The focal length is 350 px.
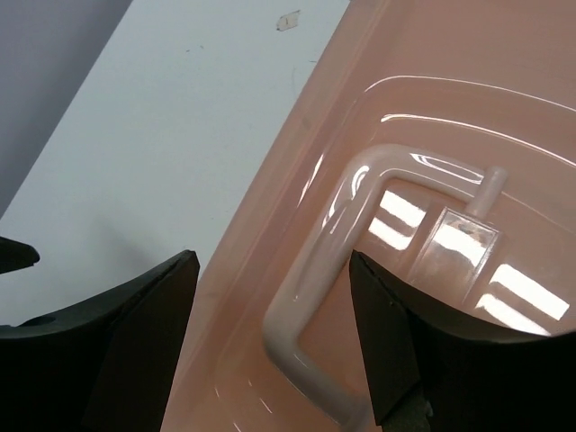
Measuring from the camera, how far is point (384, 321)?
102mm

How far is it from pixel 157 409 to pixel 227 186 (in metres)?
0.330

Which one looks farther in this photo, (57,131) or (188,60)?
(57,131)

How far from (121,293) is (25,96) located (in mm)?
591

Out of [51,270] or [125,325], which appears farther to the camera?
[51,270]

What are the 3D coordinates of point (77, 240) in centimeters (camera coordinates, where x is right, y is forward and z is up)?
(-29.8, 49.5, -2.7)

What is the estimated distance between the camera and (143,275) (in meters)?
0.117

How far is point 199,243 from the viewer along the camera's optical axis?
1.386 ft

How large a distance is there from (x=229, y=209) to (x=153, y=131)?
16.9 cm

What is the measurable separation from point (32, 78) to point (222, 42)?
303 mm

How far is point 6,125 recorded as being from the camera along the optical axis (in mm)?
529

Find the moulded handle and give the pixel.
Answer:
(346, 230)

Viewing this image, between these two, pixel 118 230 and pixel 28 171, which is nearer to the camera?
pixel 118 230

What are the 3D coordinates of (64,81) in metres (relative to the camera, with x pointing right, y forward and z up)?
(-0.355, 0.552, 0.222)

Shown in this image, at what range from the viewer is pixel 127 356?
0.286 ft

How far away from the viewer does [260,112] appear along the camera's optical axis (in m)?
0.420

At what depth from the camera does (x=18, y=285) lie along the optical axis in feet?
1.722

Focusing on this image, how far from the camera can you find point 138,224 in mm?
460
